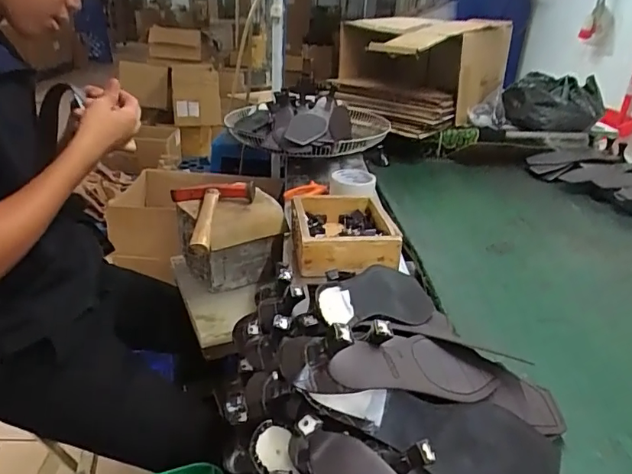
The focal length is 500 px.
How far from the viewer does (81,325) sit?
32.42 inches

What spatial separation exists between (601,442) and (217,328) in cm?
55.8

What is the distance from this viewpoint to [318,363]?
377 millimetres

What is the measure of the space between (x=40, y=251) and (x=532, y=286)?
746 mm

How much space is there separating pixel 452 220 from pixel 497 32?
3.118ft

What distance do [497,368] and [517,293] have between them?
27.2 centimetres

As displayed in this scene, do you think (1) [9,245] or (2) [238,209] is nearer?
(1) [9,245]

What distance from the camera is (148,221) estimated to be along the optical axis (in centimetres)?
136.8

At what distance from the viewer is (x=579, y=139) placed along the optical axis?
1.59 metres

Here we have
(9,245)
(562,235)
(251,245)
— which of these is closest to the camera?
(9,245)

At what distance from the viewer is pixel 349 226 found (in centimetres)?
89.0

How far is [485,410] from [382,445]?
0.358 feet

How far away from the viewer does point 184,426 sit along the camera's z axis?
83.0 cm

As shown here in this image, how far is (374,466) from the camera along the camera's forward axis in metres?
0.38

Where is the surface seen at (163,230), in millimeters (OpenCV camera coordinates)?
(-417, -18, 1372)

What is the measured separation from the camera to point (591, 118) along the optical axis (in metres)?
1.65

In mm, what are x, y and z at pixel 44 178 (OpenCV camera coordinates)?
(-342, -74, 635)

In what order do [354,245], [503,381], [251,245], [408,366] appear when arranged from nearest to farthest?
[408,366] < [503,381] < [354,245] < [251,245]

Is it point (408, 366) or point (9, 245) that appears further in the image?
point (9, 245)

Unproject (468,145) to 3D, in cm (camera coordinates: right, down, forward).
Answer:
(49.8, -29.9, 164.7)

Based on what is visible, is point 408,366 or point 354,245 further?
point 354,245

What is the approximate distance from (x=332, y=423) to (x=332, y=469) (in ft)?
0.11

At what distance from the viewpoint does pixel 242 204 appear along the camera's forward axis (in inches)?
36.57
